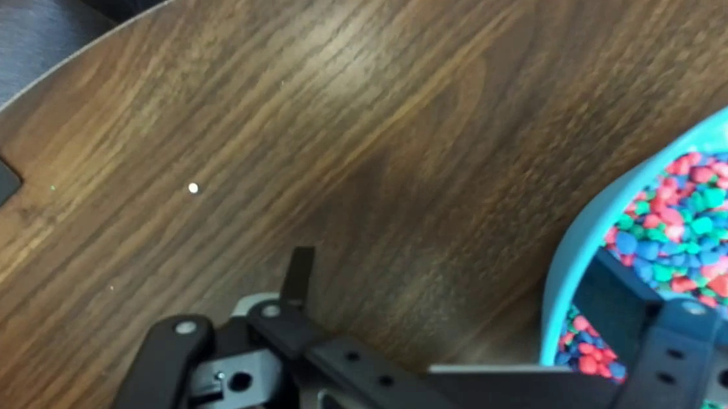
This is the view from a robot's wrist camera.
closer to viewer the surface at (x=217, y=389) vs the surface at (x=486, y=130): the surface at (x=217, y=389)
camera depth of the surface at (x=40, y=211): 18.5 centimeters
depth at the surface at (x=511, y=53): 18.3 centimeters
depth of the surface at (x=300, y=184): 18.8 centimeters
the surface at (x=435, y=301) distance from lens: 20.0 centimeters
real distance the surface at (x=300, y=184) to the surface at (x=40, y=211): 10.1 centimeters
